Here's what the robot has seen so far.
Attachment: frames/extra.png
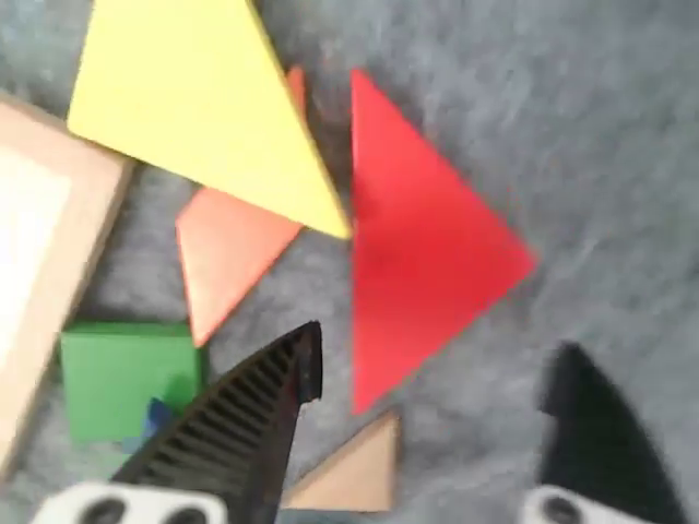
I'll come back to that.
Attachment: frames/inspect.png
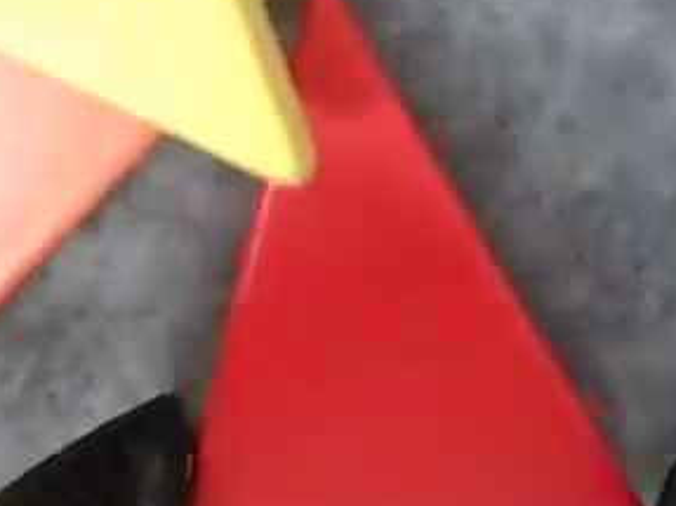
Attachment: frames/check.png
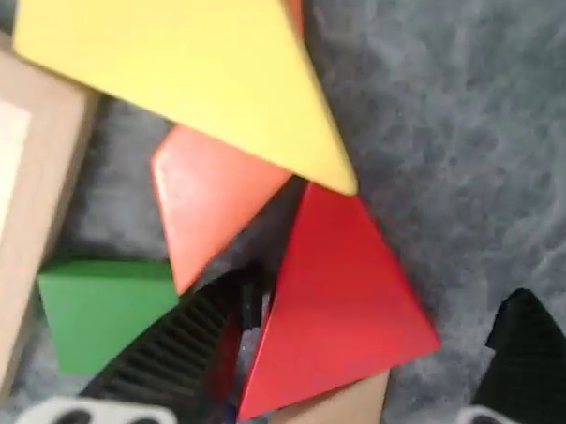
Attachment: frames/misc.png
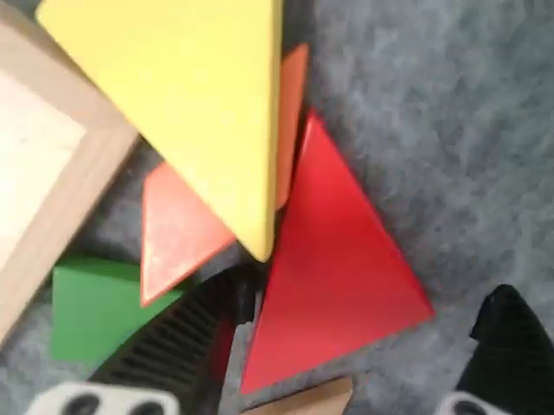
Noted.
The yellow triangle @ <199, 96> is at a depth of 7.9 centimeters.
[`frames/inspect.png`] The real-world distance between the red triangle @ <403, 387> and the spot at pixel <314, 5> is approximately 3.9 centimeters.
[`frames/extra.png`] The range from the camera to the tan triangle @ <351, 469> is 15.3 centimeters.
